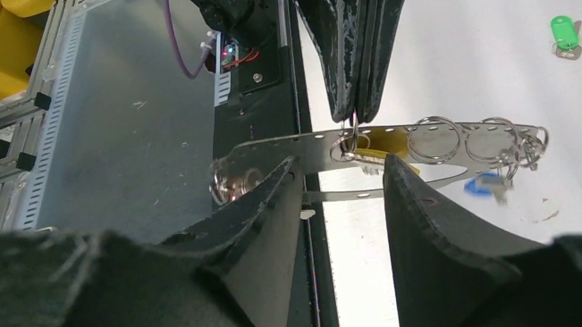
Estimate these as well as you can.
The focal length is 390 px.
Q: Would moving the gripper rightward in the image take it from the green key at pixel x=564, y=34 toward the perforated metal strip at pixel x=324, y=146?
A: No.
Q: If the yellow key at pixel x=374, y=155 is to end up where the blue key at pixel x=483, y=186 is now, must it go right or left in the camera view?
A: Right.
Q: Counting pixel columns from the left edge, does the perforated metal strip at pixel x=324, y=146 sit in a higher-numbered column than the blue key at pixel x=483, y=186?
A: No.
Q: If the image is covered over from the bottom upward, is the green key at pixel x=564, y=34 hidden before the perforated metal strip at pixel x=324, y=146?
A: No.
Q: If this scene were split into depth-ordered layers for compositing, would the layer for the green key at pixel x=564, y=34 sit above the layer for the perforated metal strip at pixel x=324, y=146?
A: No.
Q: For someone standing across from the camera and looking straight back at it, is the yellow key at pixel x=374, y=155 to the right or left of the green key at pixel x=564, y=34?
A: Right.
